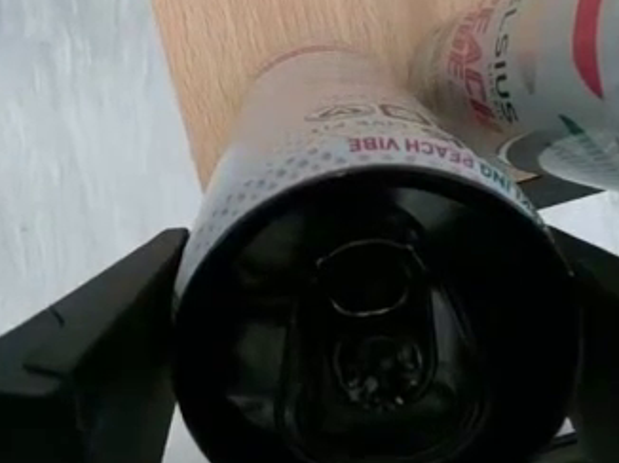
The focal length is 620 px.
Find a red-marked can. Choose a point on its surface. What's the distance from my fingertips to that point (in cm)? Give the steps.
Where the fingertips would meet: at (362, 266), depth ≈ 10.9 cm
Red-marked can: at (376, 361), depth ≈ 8.7 cm
Forward = object depth - fingertip depth = 8.7 - 10.9 = -2.2 cm
Right of the fingertips ≈ 0.0 cm
Down from the fingertips ≈ 1.0 cm
Straight-line distance = √(forward² + right² + down²) = √((-2.2)² + 0.0² + 1.0²) = 2.4 cm
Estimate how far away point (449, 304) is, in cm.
8.8
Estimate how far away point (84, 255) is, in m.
0.382
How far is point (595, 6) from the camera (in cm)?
10.5
